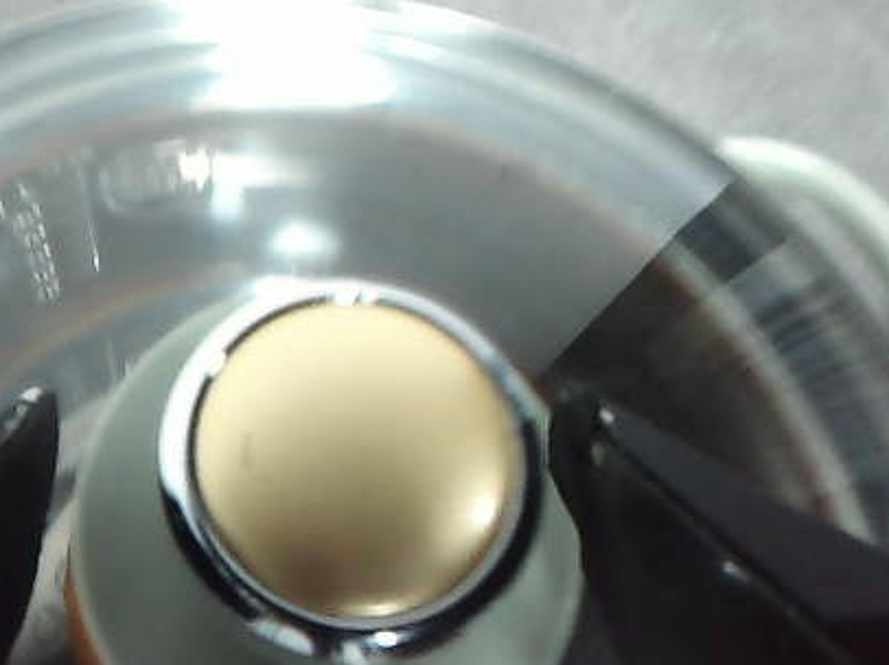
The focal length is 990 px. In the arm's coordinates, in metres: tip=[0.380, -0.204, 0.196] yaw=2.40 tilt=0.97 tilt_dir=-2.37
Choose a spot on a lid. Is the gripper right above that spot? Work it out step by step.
Lid: pixel (123, 165)
Spot straight below the gripper: (307, 421)
Error right in the picture ≈ -0.036 m
Error up in the picture ≈ 0.079 m
Picture right, in the arm's axes = (cos(yaw), sin(yaw)) = (cos(2.40), sin(2.40)) = (-0.737, 0.675)
Picture up, in the arm's axes = (-sin(yaw), cos(yaw)) = (-0.675, -0.737)
Move = error right × picture right + error up × picture up = -0.036 × (-0.737, 0.675) + 0.079 × (-0.675, -0.737) = (-0.027, -0.083) m
Target = tip + move = (0.380, -0.204) + (-0.027, -0.083) = (0.353, -0.287) m
Distance to move = √((-0.027)² + (-0.083)²) = 0.087 m
Lined up (within 0.02 m)? 0.087 ≥ 0.02, so no
